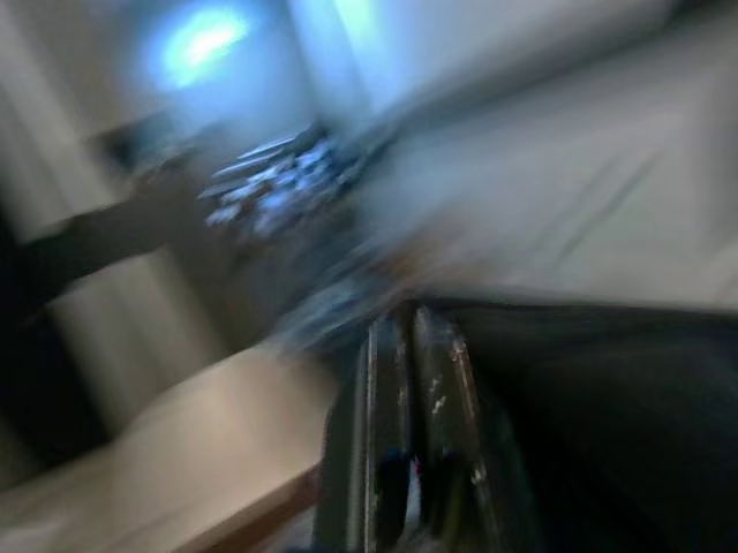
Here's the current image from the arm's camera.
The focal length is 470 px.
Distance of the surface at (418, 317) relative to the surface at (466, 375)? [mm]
20 millimetres
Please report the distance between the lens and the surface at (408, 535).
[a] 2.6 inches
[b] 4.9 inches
[a] 2.6 inches
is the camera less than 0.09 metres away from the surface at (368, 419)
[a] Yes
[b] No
[a] Yes
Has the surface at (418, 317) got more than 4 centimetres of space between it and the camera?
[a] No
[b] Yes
[b] Yes
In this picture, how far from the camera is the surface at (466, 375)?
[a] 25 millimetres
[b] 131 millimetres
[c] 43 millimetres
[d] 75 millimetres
[d] 75 millimetres
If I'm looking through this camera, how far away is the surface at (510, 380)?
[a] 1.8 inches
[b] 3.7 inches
[b] 3.7 inches
